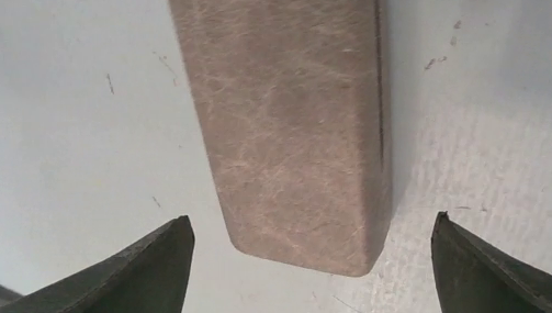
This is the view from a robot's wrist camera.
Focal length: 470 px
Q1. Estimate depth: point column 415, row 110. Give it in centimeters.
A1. 17.4

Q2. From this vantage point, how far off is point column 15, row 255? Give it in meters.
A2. 0.388

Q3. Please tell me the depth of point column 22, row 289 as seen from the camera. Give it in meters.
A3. 0.421

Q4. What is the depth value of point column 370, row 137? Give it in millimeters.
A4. 158

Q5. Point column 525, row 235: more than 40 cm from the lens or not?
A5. No

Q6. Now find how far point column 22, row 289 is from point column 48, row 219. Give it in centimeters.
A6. 12.7

